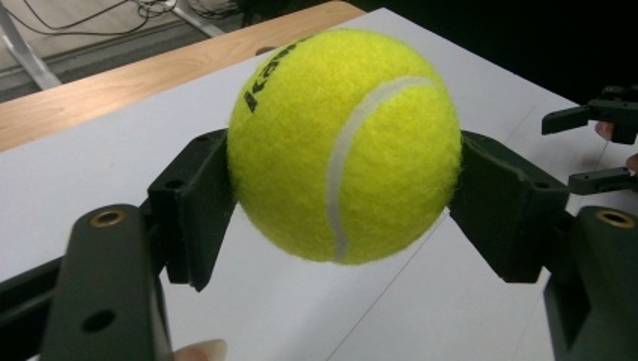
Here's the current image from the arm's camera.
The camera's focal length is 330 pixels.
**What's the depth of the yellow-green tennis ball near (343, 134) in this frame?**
About 0.077m.

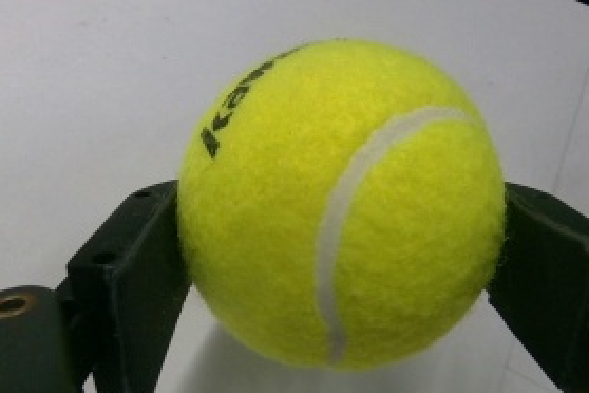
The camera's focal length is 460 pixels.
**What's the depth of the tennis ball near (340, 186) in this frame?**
About 0.075m.

